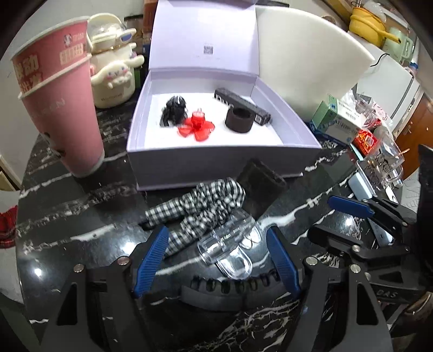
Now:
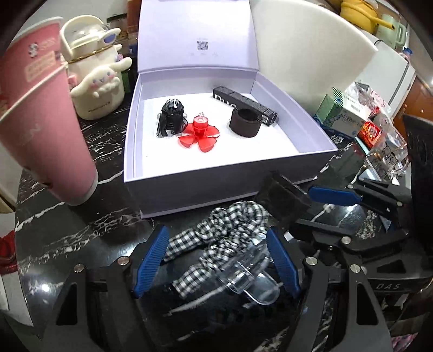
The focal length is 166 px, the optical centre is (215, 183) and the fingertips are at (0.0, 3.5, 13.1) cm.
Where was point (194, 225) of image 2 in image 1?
[179, 196]
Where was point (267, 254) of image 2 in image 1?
[241, 230]
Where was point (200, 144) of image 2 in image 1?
[197, 135]
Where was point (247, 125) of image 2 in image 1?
[240, 122]
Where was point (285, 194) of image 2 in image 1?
[262, 176]
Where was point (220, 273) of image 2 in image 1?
[198, 242]
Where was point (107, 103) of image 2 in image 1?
[119, 94]
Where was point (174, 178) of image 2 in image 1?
[170, 154]
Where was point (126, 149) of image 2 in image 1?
[132, 128]
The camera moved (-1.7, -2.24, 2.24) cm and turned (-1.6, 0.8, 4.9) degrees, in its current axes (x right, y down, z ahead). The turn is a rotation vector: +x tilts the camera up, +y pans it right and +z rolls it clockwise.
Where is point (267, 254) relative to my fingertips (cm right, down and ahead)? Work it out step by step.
Match in image 1: (241, 230)
Lens distortion: too large to triangulate
Estimated depth ~ 11.7 cm
Right of the camera ~ 4.0 cm
Down from the camera ~ 5.6 cm
Offset = (right, down, depth) - fingertips = (4.0, 5.6, 11.7) - (0.0, 3.5, 13.1) = (4.0, 2.1, -1.4) cm
Is that point where the fingertips would close? maybe
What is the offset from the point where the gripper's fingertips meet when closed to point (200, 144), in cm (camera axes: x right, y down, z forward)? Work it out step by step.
Match in image 1: (197, 135)
Lens distortion: too large to triangulate
Estimated depth ~ 19.5 cm
Right of the camera = (x - centre x) * depth / focal length = (200 - 215) * 19.5 / 166 = -1.8 cm
Down from the camera = (y - centre y) * depth / focal length = (144 - 183) * 19.5 / 166 = -4.6 cm
Offset = (right, down, depth) - fingertips = (-1.8, -4.6, 19.5) - (0.0, 3.5, 13.1) = (-1.8, -8.1, 6.4) cm
Is that point where the fingertips would close? no
